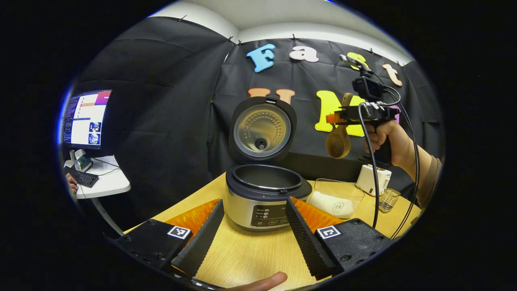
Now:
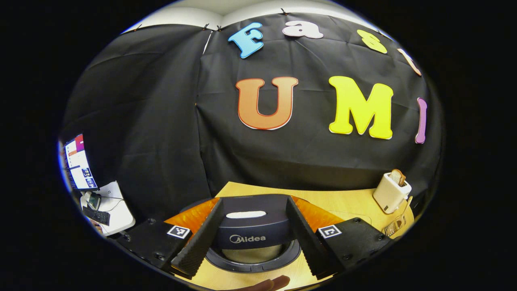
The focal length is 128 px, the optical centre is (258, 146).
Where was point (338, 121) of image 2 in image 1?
[322, 122]
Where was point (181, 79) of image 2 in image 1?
[204, 79]
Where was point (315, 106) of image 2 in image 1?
[305, 111]
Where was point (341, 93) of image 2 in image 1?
[324, 102]
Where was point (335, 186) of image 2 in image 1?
[321, 176]
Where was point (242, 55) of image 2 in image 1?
[256, 70]
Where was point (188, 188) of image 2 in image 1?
[187, 174]
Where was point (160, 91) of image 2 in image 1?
[185, 83]
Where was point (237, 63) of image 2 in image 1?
[251, 75]
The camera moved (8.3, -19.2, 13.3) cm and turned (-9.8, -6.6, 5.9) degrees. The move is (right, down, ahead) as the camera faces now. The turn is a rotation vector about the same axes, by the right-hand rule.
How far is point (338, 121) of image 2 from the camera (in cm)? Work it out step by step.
Same point in image 1: (322, 122)
Lens distortion: too large to triangulate
Estimated depth ≈ 45.6 cm
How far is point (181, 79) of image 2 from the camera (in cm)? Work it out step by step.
Same point in image 1: (204, 79)
Lens distortion: too large to triangulate
Estimated depth ≈ 57.2 cm
